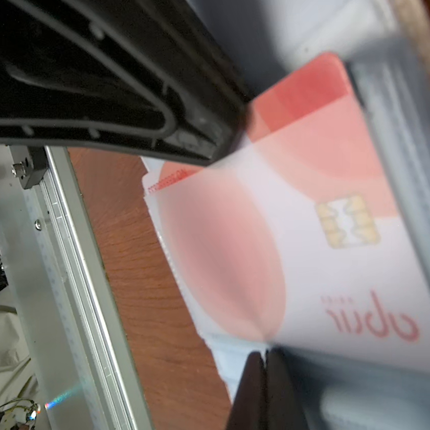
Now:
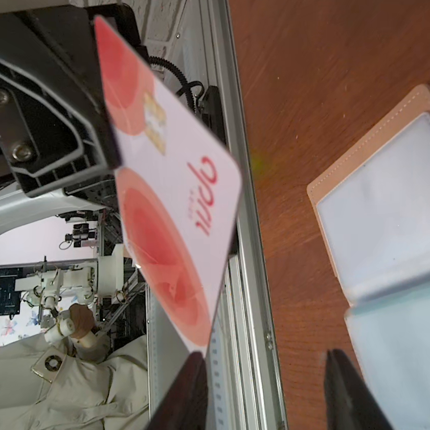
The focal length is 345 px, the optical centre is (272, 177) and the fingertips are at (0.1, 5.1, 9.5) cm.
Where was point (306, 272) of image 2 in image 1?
[114, 174]
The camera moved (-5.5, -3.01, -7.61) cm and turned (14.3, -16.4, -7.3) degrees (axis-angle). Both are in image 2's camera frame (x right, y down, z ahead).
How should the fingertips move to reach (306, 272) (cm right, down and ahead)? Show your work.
Same point in image 1: (114, 174)
Lens distortion: small
With the camera's turn undone = (114, 174) rotated by (-14.3, 16.4, 7.3) degrees = (216, 246)
Shift in x = 216 − 306 = -90 px
Pixels from centre = 216 − 272 = -56 px
Depth = (focal length × move right − pixels from centre × move ahead) ÷ shift = (345 × (-5.5) − (-56) × (-7.61)) ÷ (-90) = (-1897.5 − 426.16) ÷ (-90) = -2323.66 ÷ (-90) = 25.8 cm
Right of the camera ≈ 2.6 cm
Down from the camera ≈ 6.7 cm
From the fingertips = (right, down, depth) − fingertips = (2.6, 6.7, 25.8) − (0.1, 5.1, 9.5) = (2.5, 1.6, 16.3) cm
Between the fingers? no
